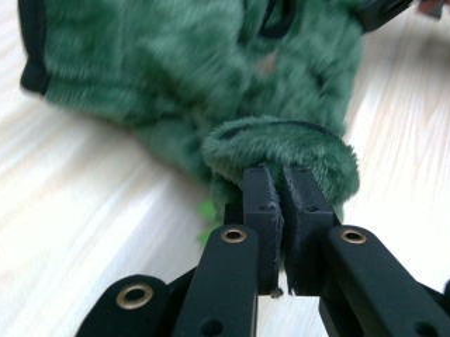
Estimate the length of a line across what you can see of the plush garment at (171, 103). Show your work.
Real span ≈ 16.1 cm
Opposite edges: (54, 103), (346, 103)
Span in pixels = 346 − 54 = 292 px
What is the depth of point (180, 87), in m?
0.158
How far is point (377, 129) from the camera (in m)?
0.225
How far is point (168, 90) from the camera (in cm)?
16.2
